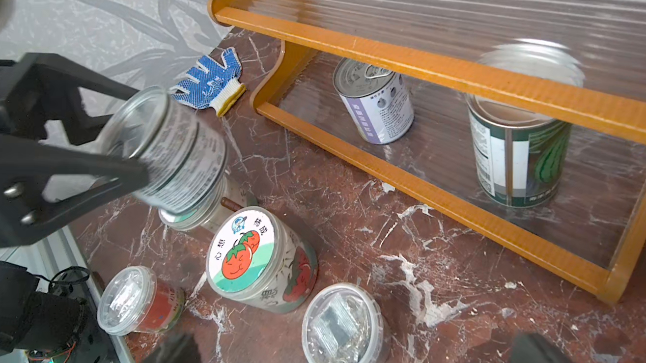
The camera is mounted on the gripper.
Still short of the purple-labelled can at (x=372, y=90) after the jaws advance 20 cm straight ahead?
a: Yes b: No
a
In order to align with the purple-labelled can at (x=372, y=90), should the arm translate left or right?
a: left b: right
b
